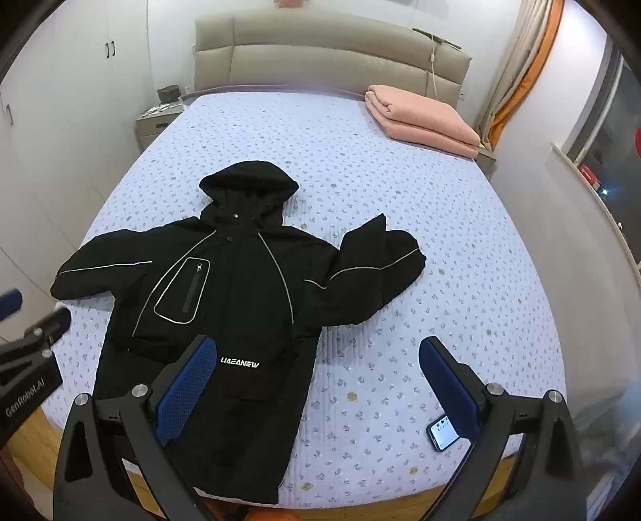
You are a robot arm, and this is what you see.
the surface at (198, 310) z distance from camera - 49.0 cm.
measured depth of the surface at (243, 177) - 67.1 cm.
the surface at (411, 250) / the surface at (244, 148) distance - 72.2 cm.
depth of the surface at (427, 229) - 74.7 cm.
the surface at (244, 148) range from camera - 85.3 cm.
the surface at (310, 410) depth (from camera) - 42.8 cm.
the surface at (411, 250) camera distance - 64.3 cm.
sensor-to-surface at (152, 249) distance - 54.7 cm.
